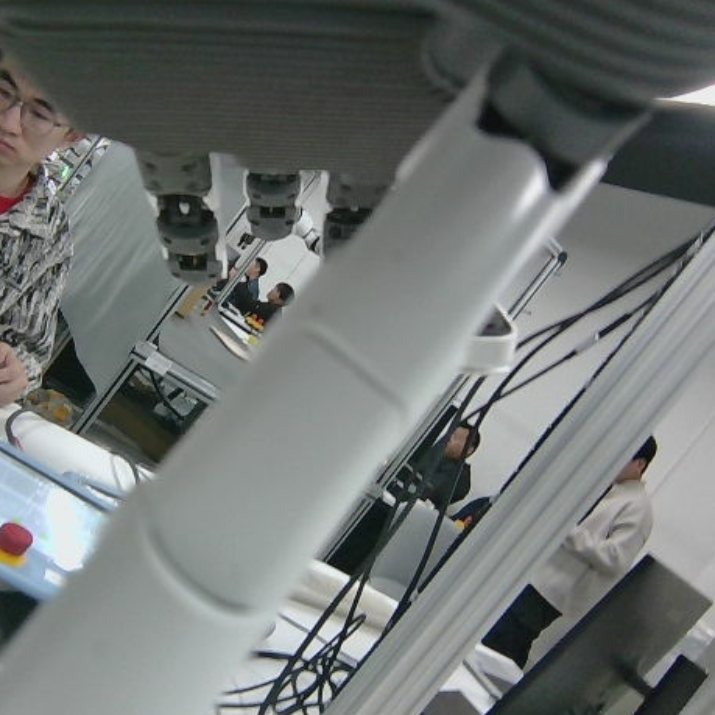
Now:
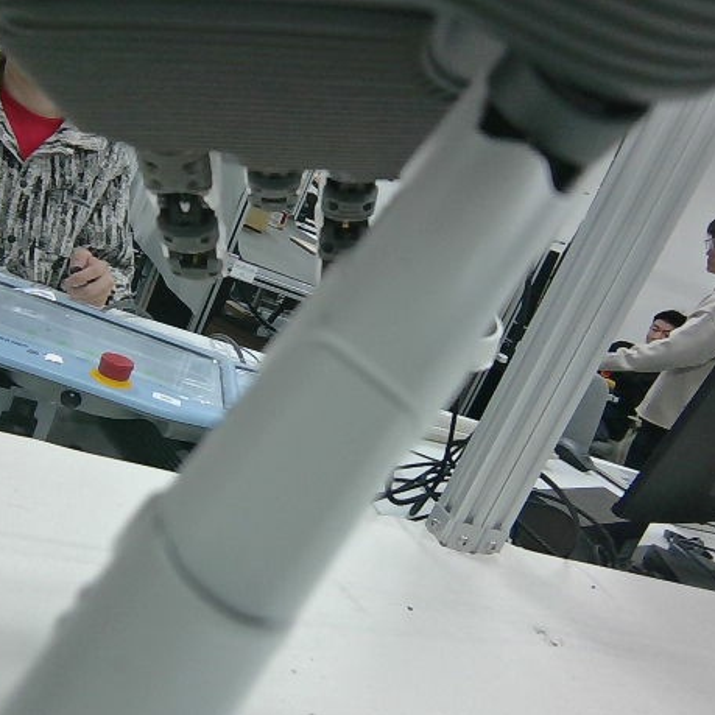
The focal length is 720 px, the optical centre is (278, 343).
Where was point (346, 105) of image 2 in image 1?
on the gripper
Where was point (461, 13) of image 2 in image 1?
on the gripper
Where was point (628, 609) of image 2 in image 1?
out of view
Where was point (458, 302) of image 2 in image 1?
moved
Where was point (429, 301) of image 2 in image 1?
moved
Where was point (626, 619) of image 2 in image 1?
out of view
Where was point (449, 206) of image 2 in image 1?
moved
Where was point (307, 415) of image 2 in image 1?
moved
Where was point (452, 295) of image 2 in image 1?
moved
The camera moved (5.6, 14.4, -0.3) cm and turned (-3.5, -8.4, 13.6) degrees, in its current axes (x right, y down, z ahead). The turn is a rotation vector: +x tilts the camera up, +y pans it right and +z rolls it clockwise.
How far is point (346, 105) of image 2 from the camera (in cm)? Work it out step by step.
In image 1: it moves with the camera, so can't triangulate
Estimated depth ≈ 10.2 cm
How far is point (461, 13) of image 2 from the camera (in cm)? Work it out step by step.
In image 1: it moves with the camera, so can't triangulate
Estimated depth ≈ 7.8 cm
